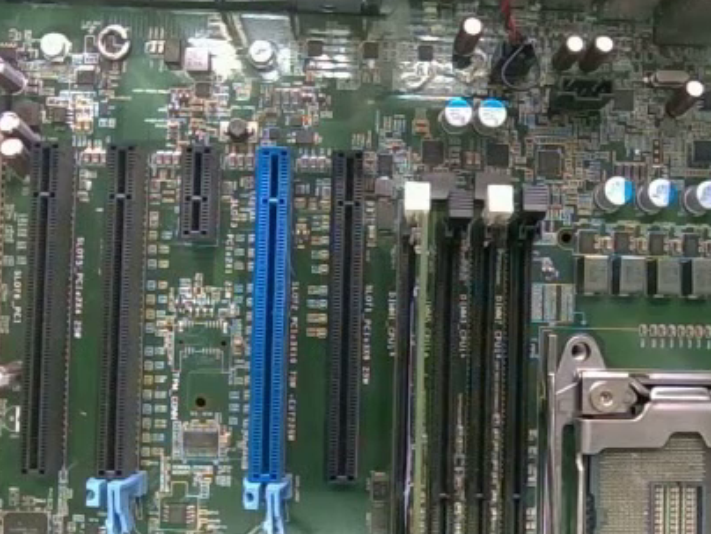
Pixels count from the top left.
### What depth would a depth sensor at the camera report for the CPU socket at (681,503)?
7.4 inches

### What depth would a depth sensor at the camera report for the ram at (423,395)?
7.3 inches

### What depth would a depth sensor at the camera report for the spot at (699,34)?
7.8 inches

### What depth would a depth sensor at the camera report for the spot at (48,427)?
7.4 inches

### What depth would a depth sensor at the camera report for the spot at (586,194)?
7.9 inches

